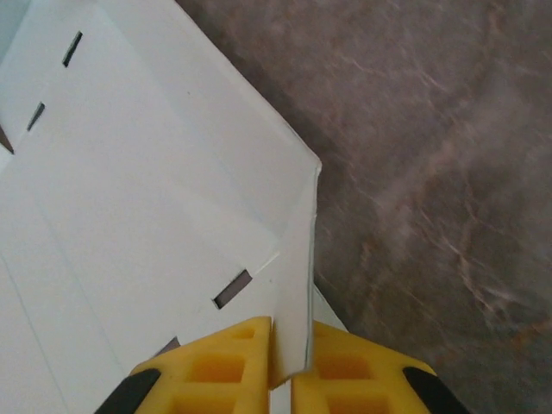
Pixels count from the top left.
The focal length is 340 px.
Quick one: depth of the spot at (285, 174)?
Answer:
approximately 4.4 in
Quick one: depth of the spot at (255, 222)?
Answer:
approximately 4.6 in
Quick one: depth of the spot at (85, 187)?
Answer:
approximately 6.3 in
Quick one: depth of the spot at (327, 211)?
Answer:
approximately 4.3 in
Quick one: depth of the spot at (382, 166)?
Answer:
approximately 4.0 in
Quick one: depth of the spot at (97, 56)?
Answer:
approximately 6.2 in
